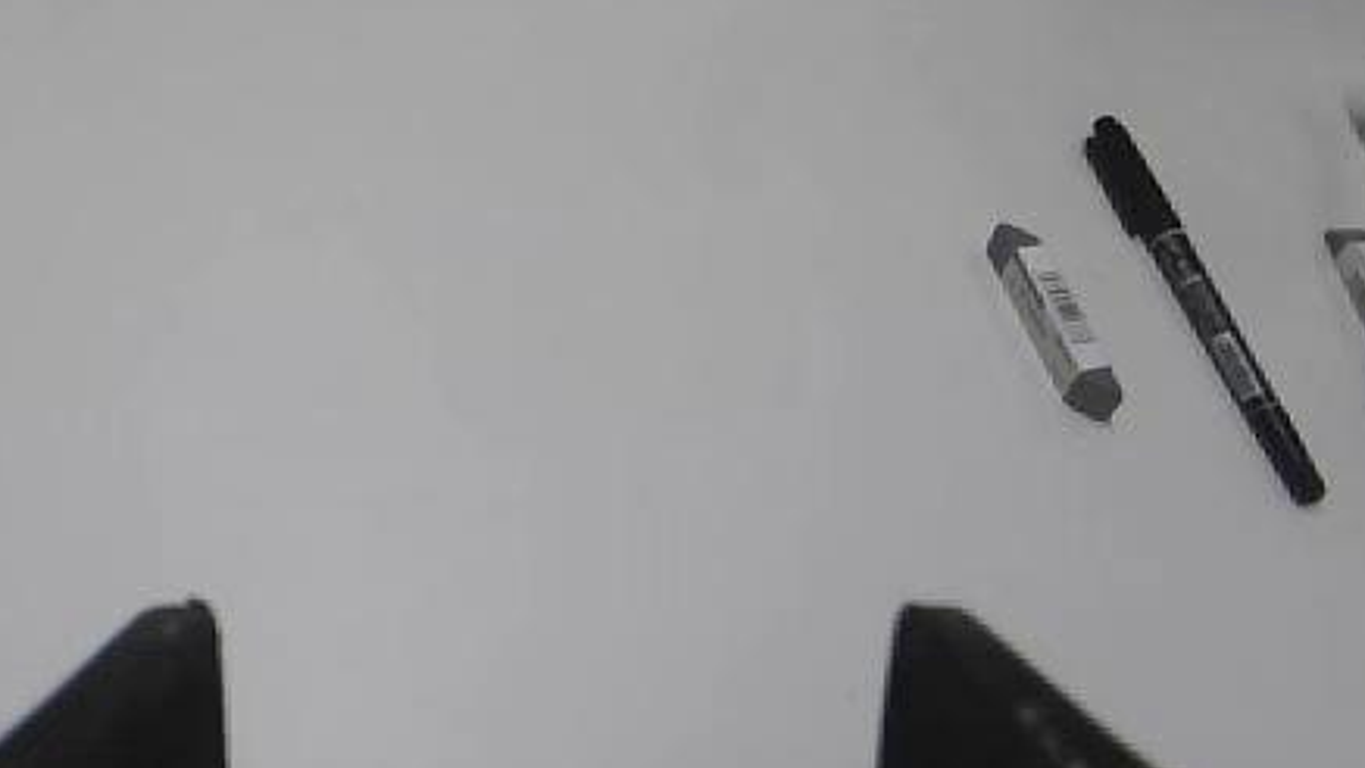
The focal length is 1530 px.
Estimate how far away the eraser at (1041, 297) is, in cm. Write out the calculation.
Physical size ~ 6.7 cm
Edges: (1002, 222), (1108, 424)
Size in pixels = sqrt((1108 - 1002)**2 + (424 - 222)**2) = 228 px
Distance = focal length * physical size / size in pixels = 1530 * 6.7 / 228 = 45.0 cm
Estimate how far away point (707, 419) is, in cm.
43.6
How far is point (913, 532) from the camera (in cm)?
41.8
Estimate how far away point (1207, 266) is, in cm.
47.9
